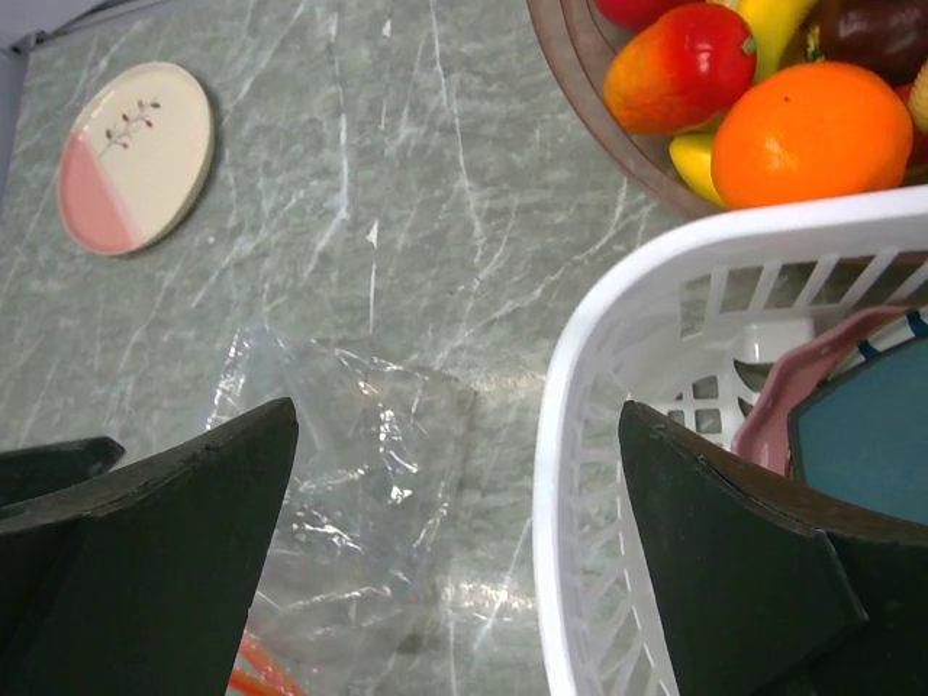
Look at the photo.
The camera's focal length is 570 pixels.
After a quarter turn to the left, which edge would the orange seen at (822, 129) be closer to, the bottom or top? -> Top
If the hand sits mid-frame, which side of it, left or right, has less room to spare because of the banana seen at (780, 22)? -> Right
